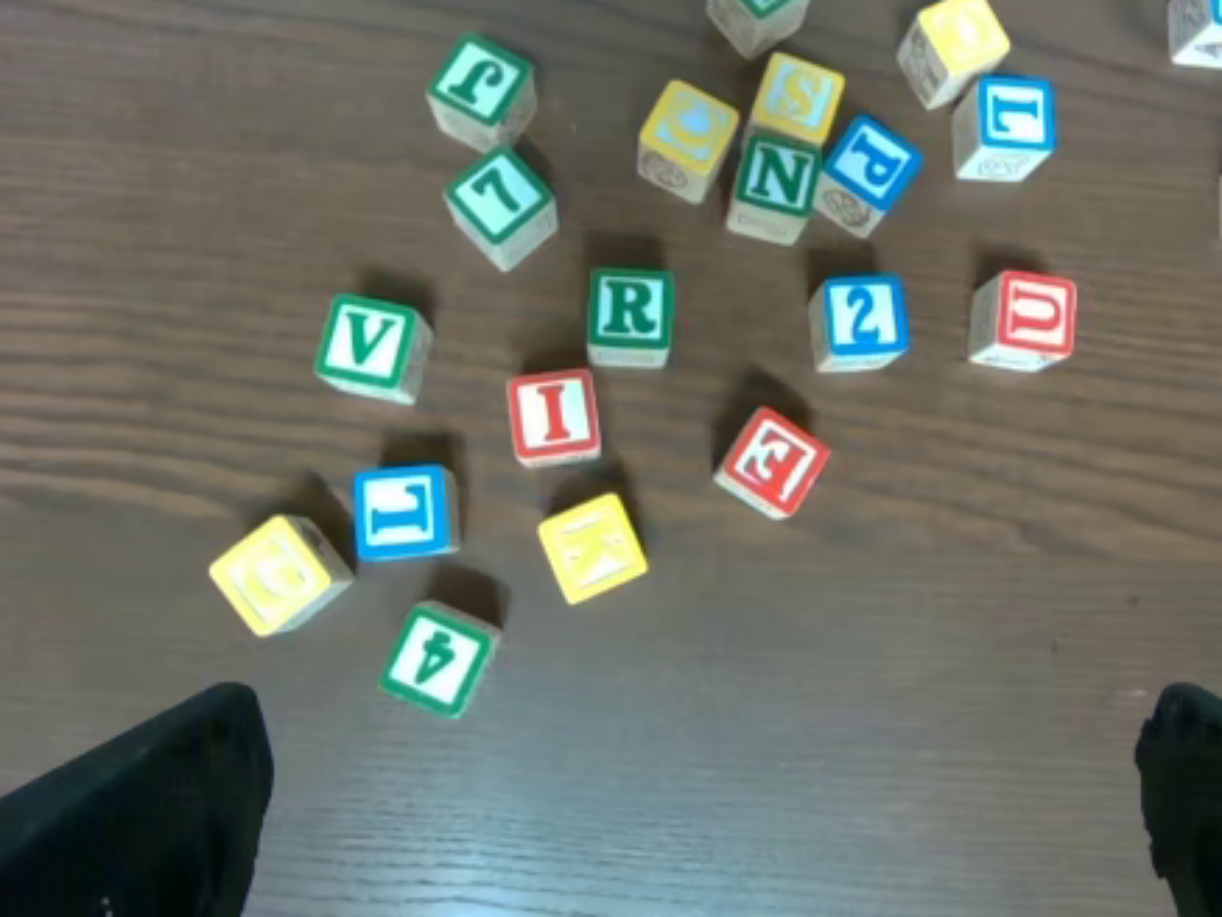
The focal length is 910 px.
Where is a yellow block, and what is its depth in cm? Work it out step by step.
Pixel: (588, 532)
Endpoints: (551, 566), (633, 531)
Size in pixels = √((633 - 551)² + (566 - 531)²) = 89 px
Actual size ≈ 3.1 cm
Depth = focal length × actual size / size in pixels = 910 × 3.1 / 89 = 31.7 cm
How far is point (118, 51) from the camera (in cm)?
35.8
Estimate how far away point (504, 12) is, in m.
0.375
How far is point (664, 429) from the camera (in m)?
0.354
